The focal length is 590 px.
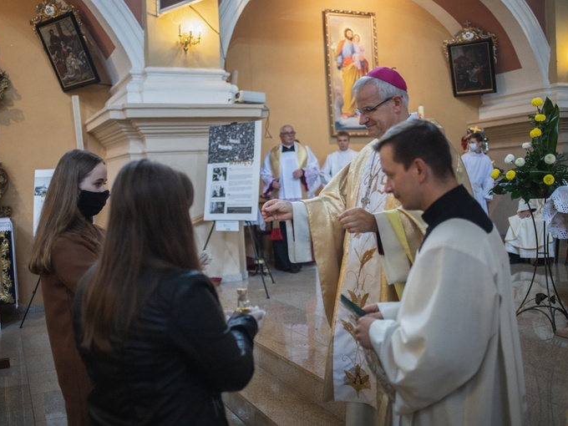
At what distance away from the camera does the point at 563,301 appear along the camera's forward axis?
16.1 feet

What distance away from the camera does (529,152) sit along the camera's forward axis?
14.5ft

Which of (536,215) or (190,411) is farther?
(536,215)

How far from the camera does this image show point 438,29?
31.2ft

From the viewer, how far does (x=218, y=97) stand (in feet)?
20.7

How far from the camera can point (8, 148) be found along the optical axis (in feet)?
21.2

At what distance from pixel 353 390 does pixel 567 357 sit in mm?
1642

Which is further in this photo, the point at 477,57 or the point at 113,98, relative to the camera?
the point at 477,57

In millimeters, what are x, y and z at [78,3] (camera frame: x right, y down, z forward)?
(-2222, -2267, 6444)

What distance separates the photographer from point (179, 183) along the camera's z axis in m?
1.44

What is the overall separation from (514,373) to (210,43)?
550 centimetres

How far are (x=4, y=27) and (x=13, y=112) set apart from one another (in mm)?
914

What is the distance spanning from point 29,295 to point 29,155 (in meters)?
1.53

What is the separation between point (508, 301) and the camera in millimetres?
1581

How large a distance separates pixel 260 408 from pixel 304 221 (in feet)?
4.10

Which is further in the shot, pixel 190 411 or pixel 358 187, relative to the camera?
pixel 358 187

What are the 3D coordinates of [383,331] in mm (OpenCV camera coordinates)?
(261, 309, 1556)

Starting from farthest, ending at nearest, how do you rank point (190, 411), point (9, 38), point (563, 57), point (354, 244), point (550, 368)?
point (563, 57) → point (9, 38) → point (550, 368) → point (354, 244) → point (190, 411)

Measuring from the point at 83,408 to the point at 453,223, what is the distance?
1.48m

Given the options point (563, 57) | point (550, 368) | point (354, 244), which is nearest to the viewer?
point (354, 244)

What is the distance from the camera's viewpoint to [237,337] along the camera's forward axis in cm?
147

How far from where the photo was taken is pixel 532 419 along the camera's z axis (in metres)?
2.64

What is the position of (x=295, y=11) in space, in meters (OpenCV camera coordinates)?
(0.16, -2.90, 8.55)
